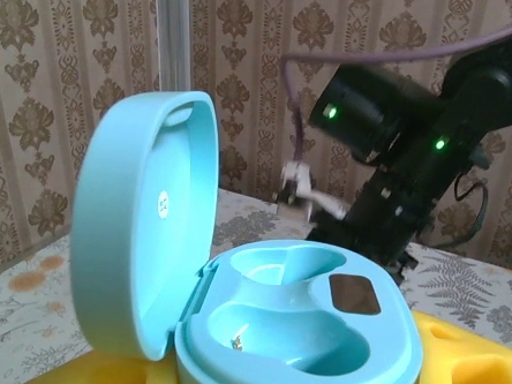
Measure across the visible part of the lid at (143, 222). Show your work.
True size ≈ 3.7 cm
Edge pixels: (130, 355), (156, 92)
Apparent size = √((156 − 130)² + (355 − 92)²) = 264 px
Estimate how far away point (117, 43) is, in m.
0.708
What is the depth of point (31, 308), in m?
0.512
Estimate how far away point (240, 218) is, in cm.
72.5
